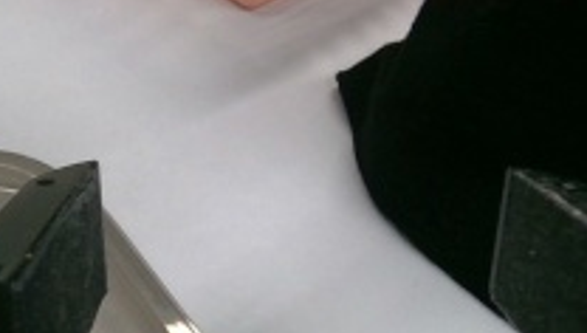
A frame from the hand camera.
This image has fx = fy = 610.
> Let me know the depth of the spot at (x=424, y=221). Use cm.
Roughly 17.0 centimetres.
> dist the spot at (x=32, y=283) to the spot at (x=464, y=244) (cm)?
12.4 centimetres or so.
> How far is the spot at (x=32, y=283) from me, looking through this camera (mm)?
I'd say 67 millimetres.
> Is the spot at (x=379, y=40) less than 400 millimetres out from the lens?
Yes
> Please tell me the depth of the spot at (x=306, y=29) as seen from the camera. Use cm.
Estimated at 22.4 centimetres.
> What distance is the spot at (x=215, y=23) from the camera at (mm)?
Maybe 214 millimetres.
